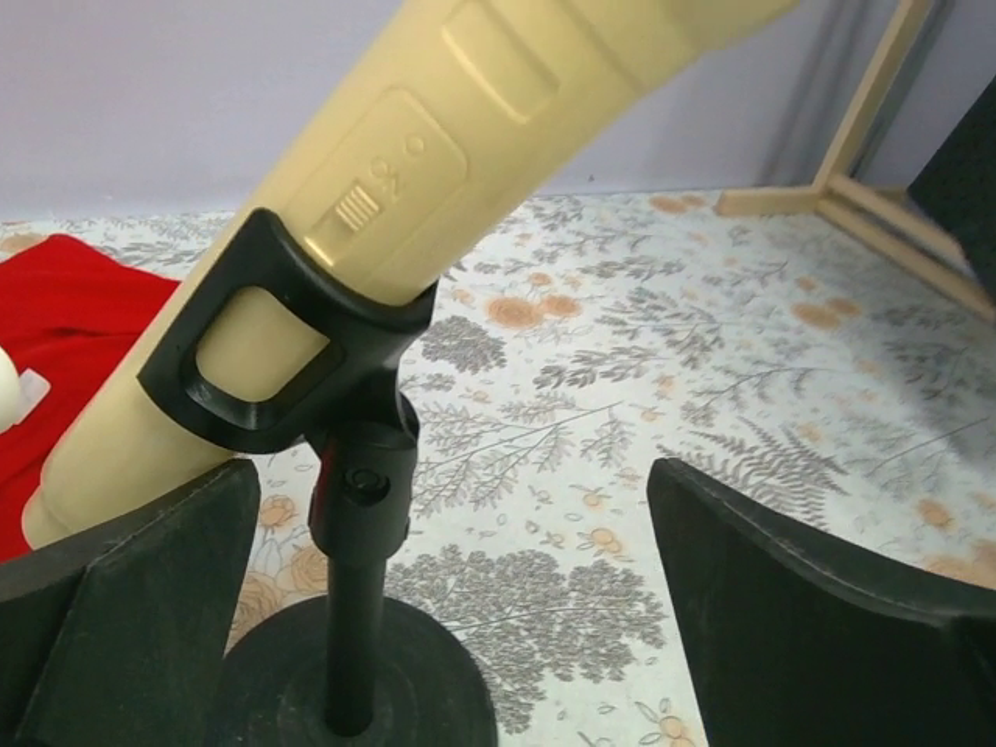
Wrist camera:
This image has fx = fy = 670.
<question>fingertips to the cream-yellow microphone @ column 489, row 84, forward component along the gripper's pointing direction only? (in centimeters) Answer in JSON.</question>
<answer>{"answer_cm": 0.7}</answer>
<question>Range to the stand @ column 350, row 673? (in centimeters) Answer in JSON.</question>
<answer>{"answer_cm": 20.6}</answer>
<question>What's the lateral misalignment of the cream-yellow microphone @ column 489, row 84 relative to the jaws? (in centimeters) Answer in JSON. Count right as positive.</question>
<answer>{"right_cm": 0.5}</answer>
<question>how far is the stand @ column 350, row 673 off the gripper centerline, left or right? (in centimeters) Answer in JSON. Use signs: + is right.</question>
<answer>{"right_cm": -3.4}</answer>
